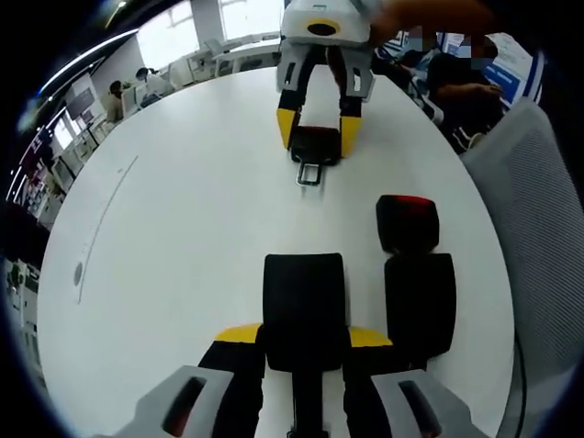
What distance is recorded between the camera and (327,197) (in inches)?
7.19

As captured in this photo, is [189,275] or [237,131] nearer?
[189,275]

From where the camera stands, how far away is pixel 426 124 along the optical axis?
25.8 cm

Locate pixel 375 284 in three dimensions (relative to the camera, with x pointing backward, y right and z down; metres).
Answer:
(-0.136, 0.065, 0.051)

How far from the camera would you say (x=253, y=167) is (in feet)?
0.699

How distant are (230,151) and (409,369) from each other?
10.63 inches

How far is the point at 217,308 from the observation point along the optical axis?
0.137m

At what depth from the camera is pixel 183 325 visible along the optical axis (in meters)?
0.129

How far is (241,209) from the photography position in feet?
0.602

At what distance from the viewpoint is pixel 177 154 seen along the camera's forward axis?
252 mm

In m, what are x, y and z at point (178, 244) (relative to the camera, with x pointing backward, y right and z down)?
(-0.170, -0.114, 0.024)

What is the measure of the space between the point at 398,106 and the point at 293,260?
0.366 meters

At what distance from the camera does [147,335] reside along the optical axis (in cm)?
12.2

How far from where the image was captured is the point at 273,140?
23.9 cm

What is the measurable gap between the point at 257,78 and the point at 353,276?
0.521 meters

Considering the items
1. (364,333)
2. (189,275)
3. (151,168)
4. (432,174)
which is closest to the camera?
(364,333)

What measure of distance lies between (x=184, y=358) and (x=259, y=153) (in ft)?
0.757

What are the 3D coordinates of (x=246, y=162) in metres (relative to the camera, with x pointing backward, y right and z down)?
(-0.220, -0.054, -0.068)

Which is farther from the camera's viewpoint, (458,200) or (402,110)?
(402,110)

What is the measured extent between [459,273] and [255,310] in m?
0.190

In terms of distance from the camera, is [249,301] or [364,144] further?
[364,144]

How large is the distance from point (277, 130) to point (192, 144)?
136 millimetres

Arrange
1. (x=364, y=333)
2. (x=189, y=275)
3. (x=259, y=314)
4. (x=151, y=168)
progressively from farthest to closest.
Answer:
(x=151, y=168) > (x=189, y=275) > (x=259, y=314) > (x=364, y=333)
